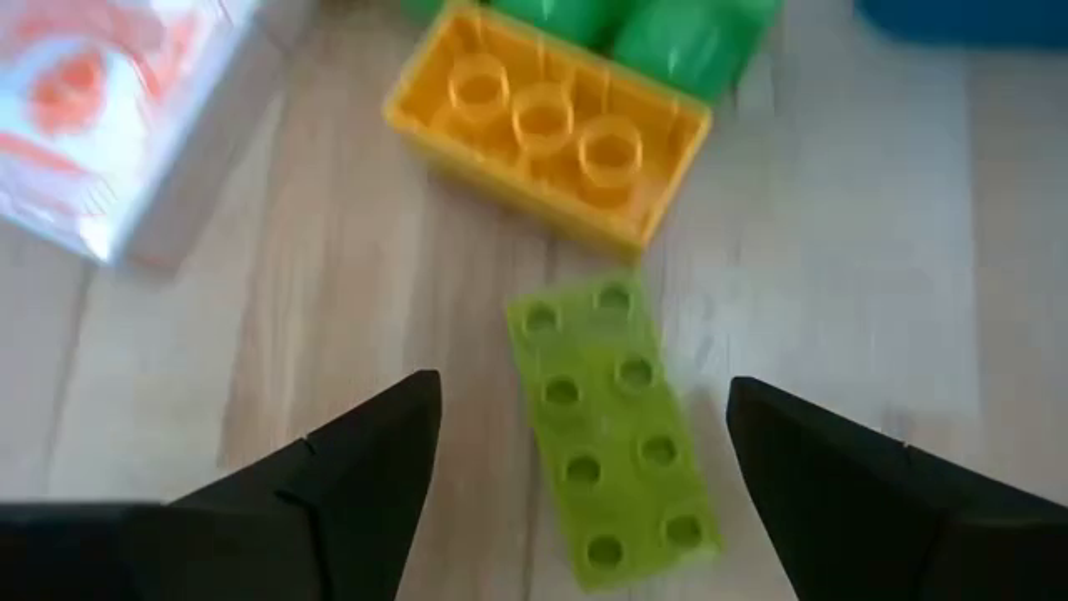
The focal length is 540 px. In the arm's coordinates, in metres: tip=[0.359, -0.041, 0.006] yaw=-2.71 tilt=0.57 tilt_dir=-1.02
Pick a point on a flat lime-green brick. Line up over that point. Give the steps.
Flat lime-green brick: pixel (609, 433)
Going straight down, the gripper lands at: (586, 395)
Gap right in the picture ≈ 0.004 m
Gap up in the picture ≈ -0.007 m
Picture right, in the arm's axes = (cos(yaw), sin(yaw)) = (cos(-2.71), sin(-2.71)) = (-0.908, -0.418)
Picture up, in the arm's axes = (-sin(yaw), cos(yaw)) = (0.418, -0.908)
Move = gap right * picture right + gap up * picture up = 0.004 * (-0.908, -0.418) + (-0.007) * (0.418, -0.908) = (-0.007, 0.005) m
Goal = tip + move = (0.359, -0.041) + (-0.007, 0.005) = (0.352, -0.036) m
Distance to move = sqrt((-0.007)^2 + 0.005^2) = 0.009 m
Already lined up (within 0.02 m)? 0.009 < 0.02, so yes
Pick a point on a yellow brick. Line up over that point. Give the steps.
Yellow brick: pixel (546, 141)
Going straight down, the gripper lands at: (586, 395)
Gap right in the picture ≈ -0.008 m
Gap up in the picture ≈ 0.052 m
Picture right, in the arm's axes = (cos(yaw), sin(yaw)) = (cos(-2.71), sin(-2.71)) = (-0.908, -0.418)
Picture up, in the arm's axes = (-sin(yaw), cos(yaw)) = (0.418, -0.908)
Move = gap right * picture right + gap up * picture up = -0.008 * (-0.908, -0.418) + 0.052 * (0.418, -0.908) = (0.029, -0.044) m
Goal = tip + move = (0.359, -0.041) + (0.029, -0.044) = (0.388, -0.085) m
Distance to move = sqrt(0.029^2 + (-0.044)^2) = 0.053 m
Already lined up (within 0.02 m)? 0.053 >= 0.02, so no
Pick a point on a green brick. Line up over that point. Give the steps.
Green brick: pixel (678, 27)
Going straight down, the gripper lands at: (586, 395)
Gap right in the picture ≈ 0.020 m
Gap up in the picture ≈ 0.074 m
Picture right, in the arm's axes = (cos(yaw), sin(yaw)) = (cos(-2.71), sin(-2.71)) = (-0.908, -0.418)
Picture up, in the arm's axes = (-sin(yaw), cos(yaw)) = (0.418, -0.908)
Move = gap right * picture right + gap up * picture up = 0.020 * (-0.908, -0.418) + 0.074 * (0.418, -0.908) = (0.013, -0.076) m
Goal = tip + move = (0.359, -0.041) + (0.013, -0.076) = (0.372, -0.117) m
Distance to move = sqrt(0.013^2 + (-0.076)^2) = 0.077 m
Already lined up (within 0.02 m)? 0.077 >= 0.02, so no
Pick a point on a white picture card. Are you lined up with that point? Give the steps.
White picture card: pixel (102, 102)
Going straight down, the gripper lands at: (586, 395)
Gap right in the picture ≈ -0.115 m
Gap up in the picture ≈ 0.068 m
Picture right, in the arm's axes = (cos(yaw), sin(yaw)) = (cos(-2.71), sin(-2.71)) = (-0.908, -0.418)
Picture up, in the arm's axes = (-sin(yaw), cos(yaw)) = (0.418, -0.908)
Move = gap right * picture right + gap up * picture up = -0.115 * (-0.908, -0.418) + 0.068 * (0.418, -0.908) = (0.133, -0.014) m
Goal = tip + move = (0.359, -0.041) + (0.133, -0.014) = (0.492, -0.055) m
Distance to move = sqrt(0.133^2 + (-0.014)^2) = 0.134 m
Lined up (within 0.02 m)? 0.134 >= 0.02, so no
